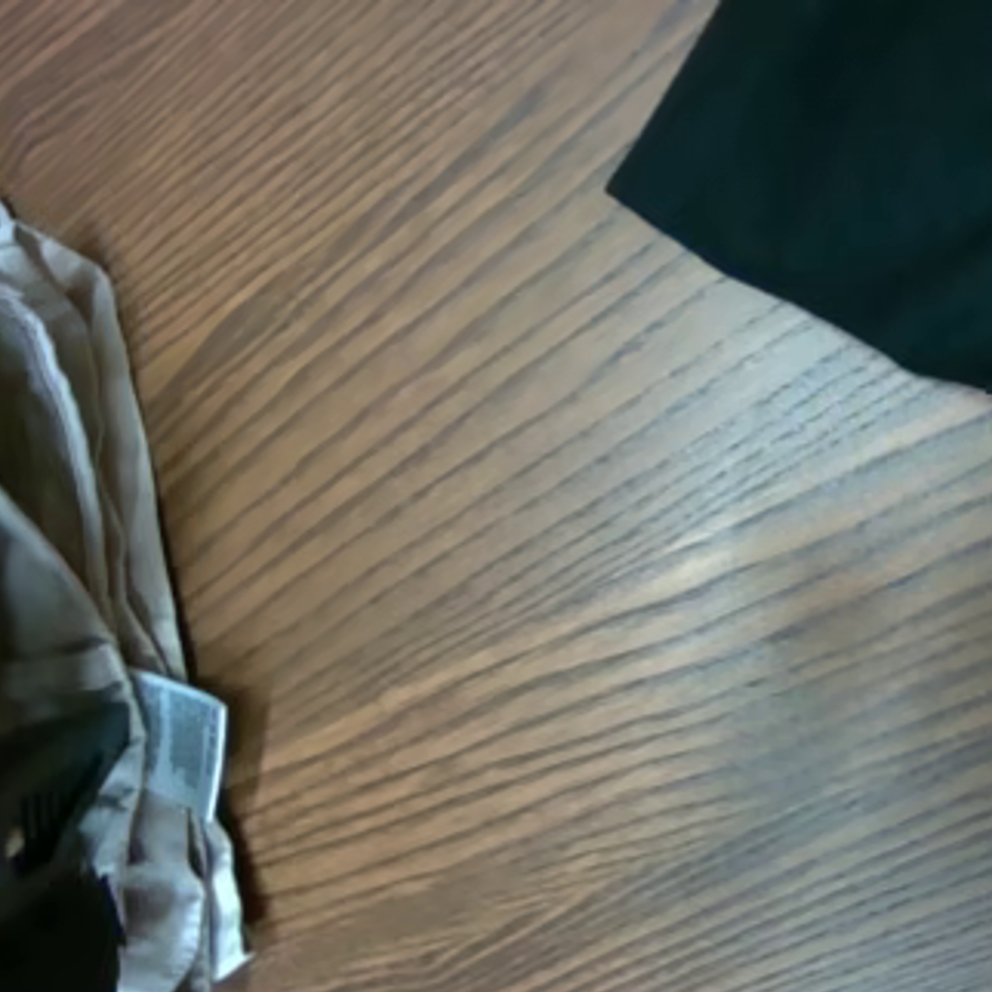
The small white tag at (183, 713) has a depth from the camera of 29.8 cm.
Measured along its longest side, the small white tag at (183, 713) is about 3.9 cm.
